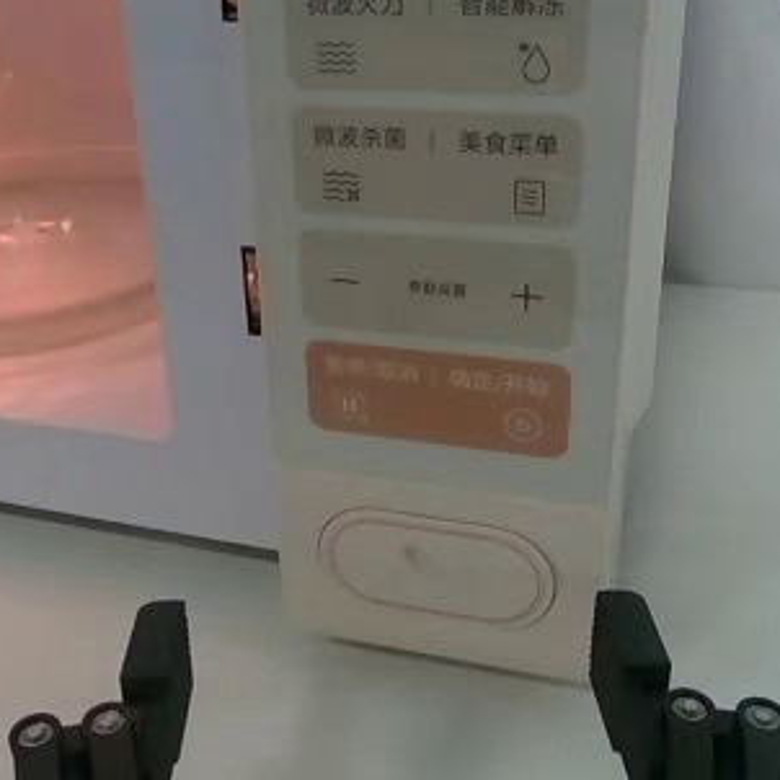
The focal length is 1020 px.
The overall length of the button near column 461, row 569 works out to 0.057 m.
